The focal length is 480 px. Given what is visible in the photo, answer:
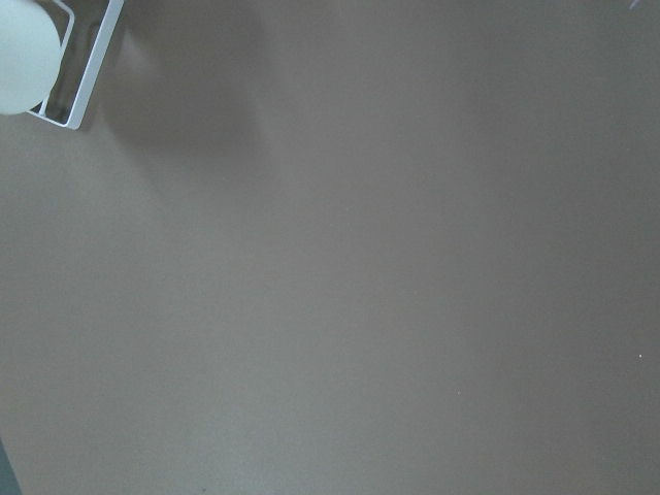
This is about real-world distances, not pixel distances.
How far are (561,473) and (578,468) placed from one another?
12 millimetres

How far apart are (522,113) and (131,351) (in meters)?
0.341

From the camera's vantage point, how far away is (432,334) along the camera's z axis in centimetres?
35.5

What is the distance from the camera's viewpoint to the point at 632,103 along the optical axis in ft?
1.094

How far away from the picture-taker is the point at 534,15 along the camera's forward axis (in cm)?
33.6

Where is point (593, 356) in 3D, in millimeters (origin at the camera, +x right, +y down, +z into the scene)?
(189, 76, 345)

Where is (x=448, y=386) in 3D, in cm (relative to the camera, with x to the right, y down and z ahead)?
(8.7, 10.1, 35.6)

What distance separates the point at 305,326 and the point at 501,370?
14.8 cm

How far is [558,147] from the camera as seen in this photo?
33.7 centimetres

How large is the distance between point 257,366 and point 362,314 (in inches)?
3.55

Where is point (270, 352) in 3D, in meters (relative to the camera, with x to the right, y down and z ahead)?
(-0.045, 0.077, 0.365)

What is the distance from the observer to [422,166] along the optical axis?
347 millimetres

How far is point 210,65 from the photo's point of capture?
0.357 metres

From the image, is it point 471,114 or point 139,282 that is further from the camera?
point 139,282

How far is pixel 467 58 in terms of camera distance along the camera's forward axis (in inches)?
13.54

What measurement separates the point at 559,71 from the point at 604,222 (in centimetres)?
11.1

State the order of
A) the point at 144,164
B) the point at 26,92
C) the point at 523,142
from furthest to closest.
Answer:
1. the point at 144,164
2. the point at 523,142
3. the point at 26,92

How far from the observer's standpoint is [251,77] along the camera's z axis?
0.354 meters

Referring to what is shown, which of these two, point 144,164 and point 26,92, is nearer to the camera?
point 26,92

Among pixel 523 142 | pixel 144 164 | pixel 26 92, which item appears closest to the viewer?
pixel 26 92

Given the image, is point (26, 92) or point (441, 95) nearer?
point (26, 92)

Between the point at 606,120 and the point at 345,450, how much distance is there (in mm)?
305

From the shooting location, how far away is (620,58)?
0.332m
